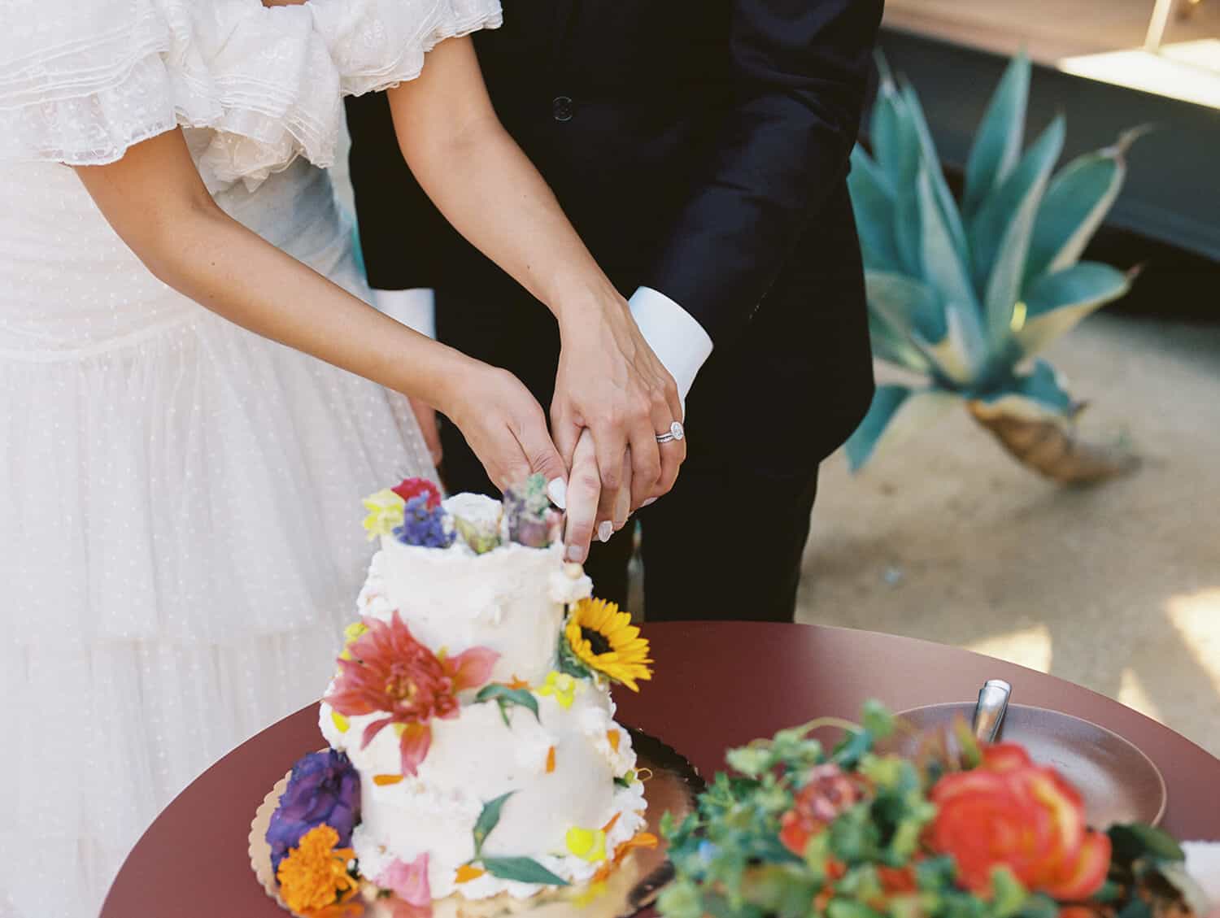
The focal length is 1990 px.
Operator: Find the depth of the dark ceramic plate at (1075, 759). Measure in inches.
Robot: 50.7 in.
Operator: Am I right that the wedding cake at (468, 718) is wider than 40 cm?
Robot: No.
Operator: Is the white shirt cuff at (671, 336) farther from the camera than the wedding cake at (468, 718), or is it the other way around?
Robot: The white shirt cuff.
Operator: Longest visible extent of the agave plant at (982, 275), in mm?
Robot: 533 mm.
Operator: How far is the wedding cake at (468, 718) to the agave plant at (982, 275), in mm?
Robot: 1708 mm.
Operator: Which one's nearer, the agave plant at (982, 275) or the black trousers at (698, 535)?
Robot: The black trousers.
